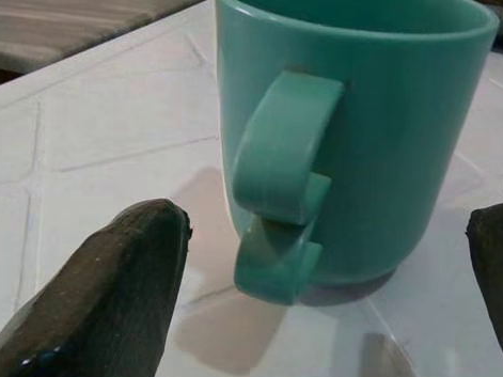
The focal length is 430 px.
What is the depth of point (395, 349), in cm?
14.2
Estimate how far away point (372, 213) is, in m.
0.122
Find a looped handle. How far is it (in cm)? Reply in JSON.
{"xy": [286, 150], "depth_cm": 8.6}
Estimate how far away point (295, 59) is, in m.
0.094
